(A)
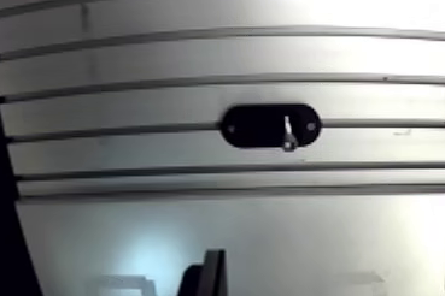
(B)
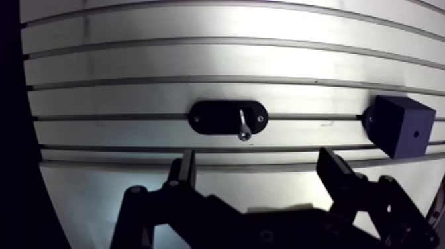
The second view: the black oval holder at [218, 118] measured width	4.4 centimeters
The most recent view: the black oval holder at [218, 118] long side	10.4 centimeters
